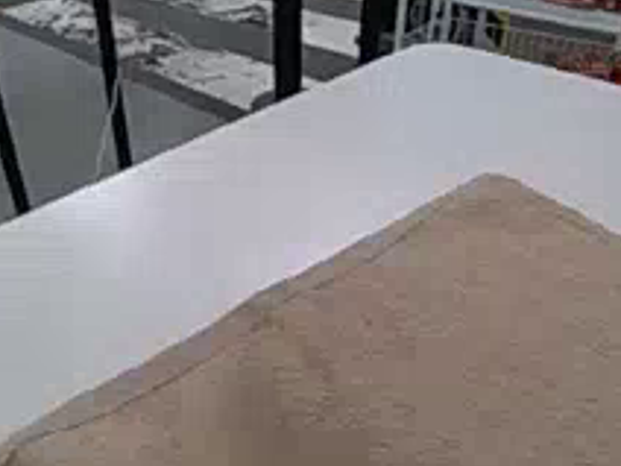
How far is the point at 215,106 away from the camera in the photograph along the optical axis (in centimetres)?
248.7

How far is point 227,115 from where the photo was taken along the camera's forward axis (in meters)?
2.420

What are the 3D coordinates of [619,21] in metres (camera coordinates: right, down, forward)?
(0.785, -0.540, 1.744)

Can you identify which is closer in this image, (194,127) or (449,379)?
(449,379)

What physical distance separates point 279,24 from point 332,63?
1008 millimetres

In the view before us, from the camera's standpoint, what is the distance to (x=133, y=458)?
226 mm

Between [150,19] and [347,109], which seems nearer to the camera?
[347,109]

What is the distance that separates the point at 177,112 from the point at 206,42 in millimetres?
860

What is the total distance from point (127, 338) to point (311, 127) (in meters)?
0.235

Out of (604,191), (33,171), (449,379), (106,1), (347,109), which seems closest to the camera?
(449,379)

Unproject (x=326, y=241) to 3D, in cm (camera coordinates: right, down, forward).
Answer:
(0.8, 0.5, 34.3)

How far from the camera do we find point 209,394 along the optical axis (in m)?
0.253

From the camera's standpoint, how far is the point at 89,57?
2928mm

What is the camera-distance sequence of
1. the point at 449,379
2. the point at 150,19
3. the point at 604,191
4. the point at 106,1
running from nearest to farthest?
the point at 449,379
the point at 604,191
the point at 106,1
the point at 150,19

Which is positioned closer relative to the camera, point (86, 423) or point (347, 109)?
point (86, 423)

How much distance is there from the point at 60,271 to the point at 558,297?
0.805 ft

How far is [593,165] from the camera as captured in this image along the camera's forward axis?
0.417 meters

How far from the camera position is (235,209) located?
1.214ft

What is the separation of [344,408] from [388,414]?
0.056ft

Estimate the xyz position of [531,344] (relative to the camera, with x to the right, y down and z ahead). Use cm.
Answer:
(9.4, 4.8, 28.3)

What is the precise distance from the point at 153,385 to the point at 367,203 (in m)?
0.174

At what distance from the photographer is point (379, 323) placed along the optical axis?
0.957ft

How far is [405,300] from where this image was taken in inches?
12.01
